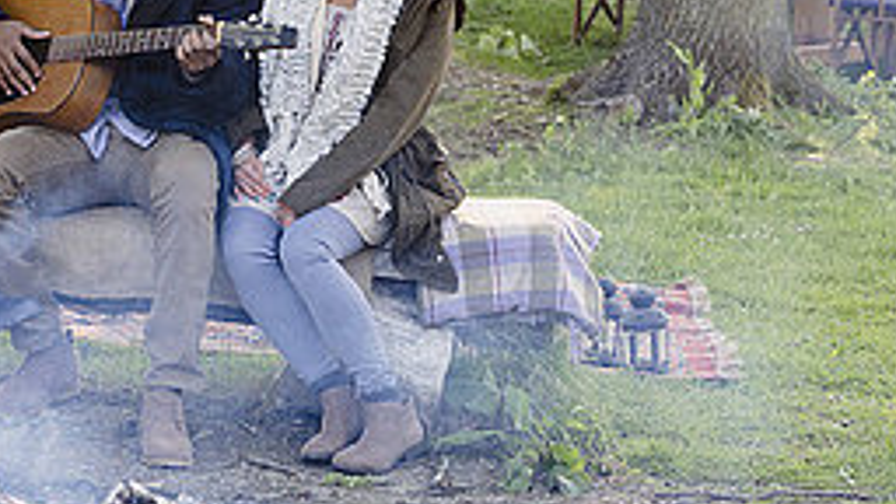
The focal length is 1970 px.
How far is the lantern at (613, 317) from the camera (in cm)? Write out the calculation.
Opposite edges: (611, 278), (614, 367)
Physical span: about 27.9 cm
Span in the image = sqrt((614 - 611)^2 + (367 - 278)^2) = 89 px
Distance = focal length * physical span / span in the image = 1970 * 27.9 / 89 = 617.6 cm
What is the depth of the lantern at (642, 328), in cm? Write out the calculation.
Opposite edges: (641, 285), (642, 371)
Physical span: about 26.9 cm
Span in the image = sqrt((642 - 641)^2 + (371 - 285)^2) = 86 px
Distance = focal length * physical span / span in the image = 1970 * 26.9 / 86 = 616.2 cm
